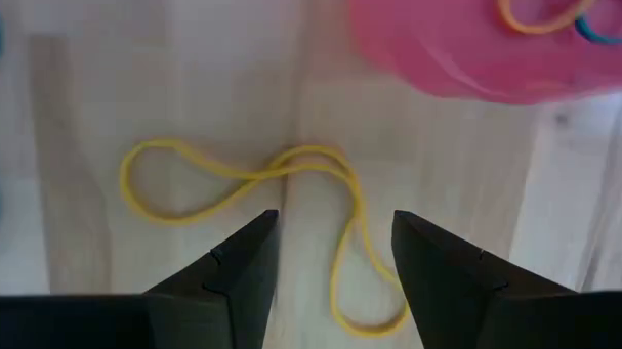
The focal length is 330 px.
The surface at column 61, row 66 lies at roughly 104 mm from the camera.
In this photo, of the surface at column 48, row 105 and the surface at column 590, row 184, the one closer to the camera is the surface at column 48, row 105.
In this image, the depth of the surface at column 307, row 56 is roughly 110 mm.
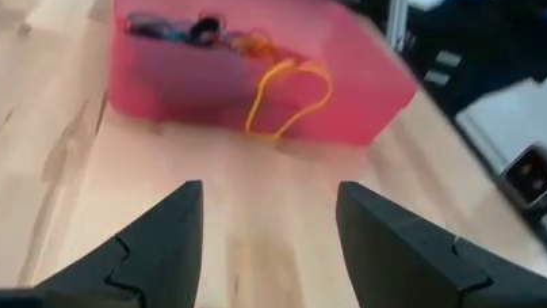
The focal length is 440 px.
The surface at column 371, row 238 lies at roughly 88 mm from the camera.
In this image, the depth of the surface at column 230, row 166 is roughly 275 mm.
